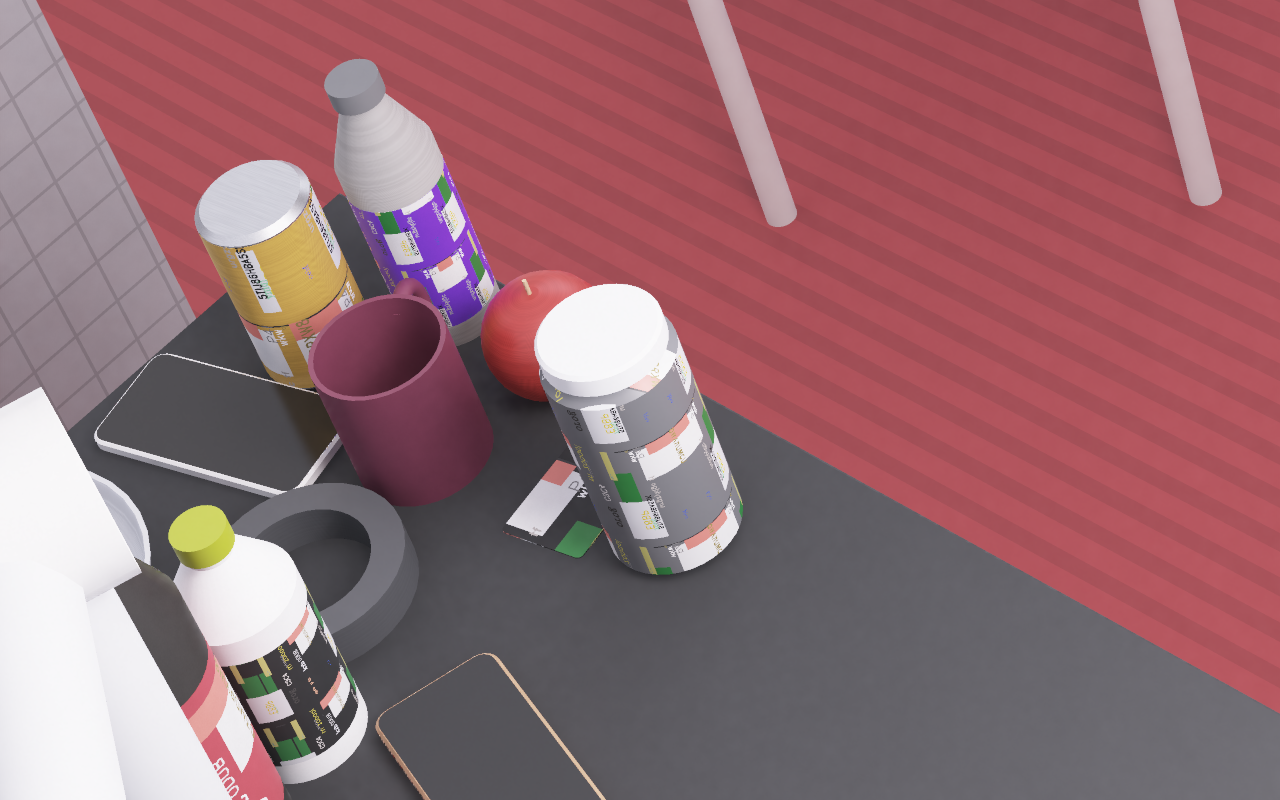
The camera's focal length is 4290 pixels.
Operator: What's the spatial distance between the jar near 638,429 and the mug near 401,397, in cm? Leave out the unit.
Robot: 17
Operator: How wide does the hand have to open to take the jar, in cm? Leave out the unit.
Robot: 7
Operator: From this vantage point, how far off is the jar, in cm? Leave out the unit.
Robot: 213
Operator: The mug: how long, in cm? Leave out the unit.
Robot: 11
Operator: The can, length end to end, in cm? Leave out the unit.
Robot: 10
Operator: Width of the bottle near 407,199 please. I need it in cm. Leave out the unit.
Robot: 6
